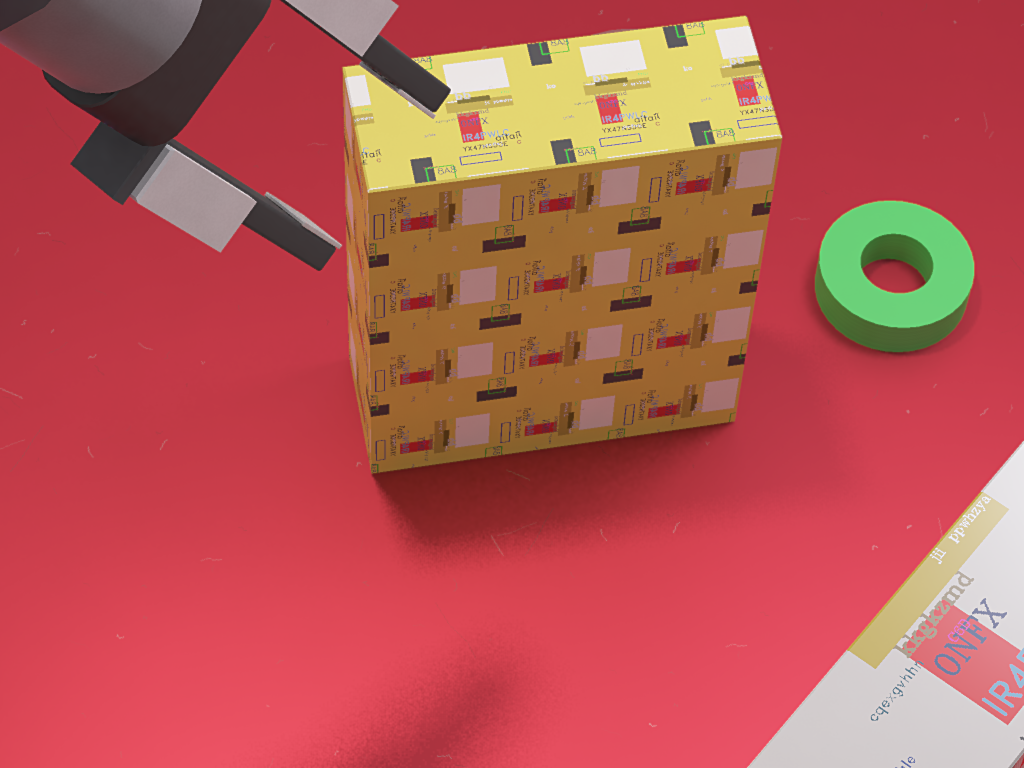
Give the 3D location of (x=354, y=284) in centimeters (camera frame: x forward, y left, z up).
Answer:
(129.1, 6.4, 4.0)

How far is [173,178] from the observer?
1005 millimetres

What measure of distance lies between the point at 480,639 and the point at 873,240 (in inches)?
10.12

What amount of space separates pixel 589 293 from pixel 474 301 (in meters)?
0.047

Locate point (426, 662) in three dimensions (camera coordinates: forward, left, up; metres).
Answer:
(1.293, 0.035, -0.113)

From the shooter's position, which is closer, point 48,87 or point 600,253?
point 600,253

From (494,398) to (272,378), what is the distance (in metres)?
0.112

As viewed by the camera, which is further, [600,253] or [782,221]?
[782,221]

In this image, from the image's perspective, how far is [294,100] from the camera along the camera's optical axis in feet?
4.752

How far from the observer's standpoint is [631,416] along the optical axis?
4.400 feet

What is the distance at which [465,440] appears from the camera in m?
1.332

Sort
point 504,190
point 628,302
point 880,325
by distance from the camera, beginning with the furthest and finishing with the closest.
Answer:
1. point 880,325
2. point 628,302
3. point 504,190

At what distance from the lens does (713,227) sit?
123.5 cm

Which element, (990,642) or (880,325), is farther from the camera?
(880,325)

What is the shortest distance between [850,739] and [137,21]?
299mm

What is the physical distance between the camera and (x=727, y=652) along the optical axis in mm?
1300

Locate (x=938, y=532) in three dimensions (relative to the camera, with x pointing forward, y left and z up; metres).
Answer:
(1.334, -0.179, -0.062)

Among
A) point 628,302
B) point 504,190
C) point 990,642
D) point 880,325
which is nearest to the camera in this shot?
point 990,642

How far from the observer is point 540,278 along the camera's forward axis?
1.242 m

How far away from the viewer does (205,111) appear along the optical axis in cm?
144.3

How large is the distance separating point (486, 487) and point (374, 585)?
0.067 m

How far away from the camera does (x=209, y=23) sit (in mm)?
973

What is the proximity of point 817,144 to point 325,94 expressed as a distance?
225mm
